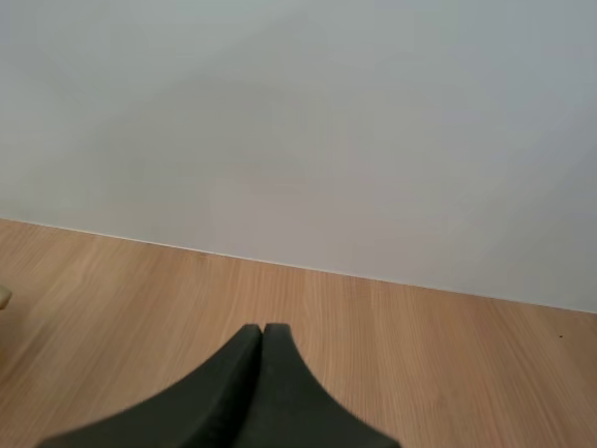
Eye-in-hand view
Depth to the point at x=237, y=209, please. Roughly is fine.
Roughly 19 inches
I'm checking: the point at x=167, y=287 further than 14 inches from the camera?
Yes
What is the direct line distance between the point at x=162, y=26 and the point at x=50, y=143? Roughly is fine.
Roughly 7 inches
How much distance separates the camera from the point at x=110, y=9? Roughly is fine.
Roughly 14 inches
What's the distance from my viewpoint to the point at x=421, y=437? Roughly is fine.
Roughly 14 inches
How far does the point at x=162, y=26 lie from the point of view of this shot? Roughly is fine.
Roughly 15 inches
